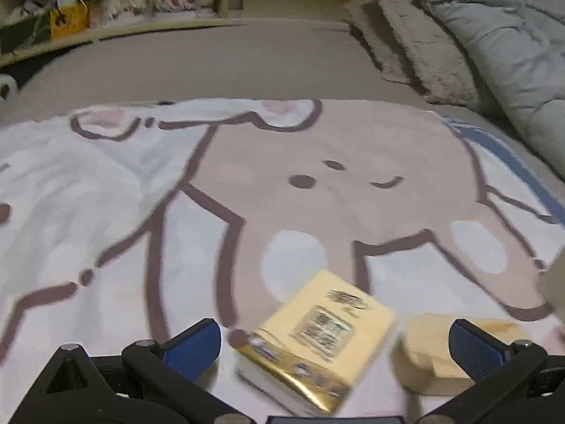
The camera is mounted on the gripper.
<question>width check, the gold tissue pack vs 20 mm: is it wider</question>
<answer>Yes</answer>
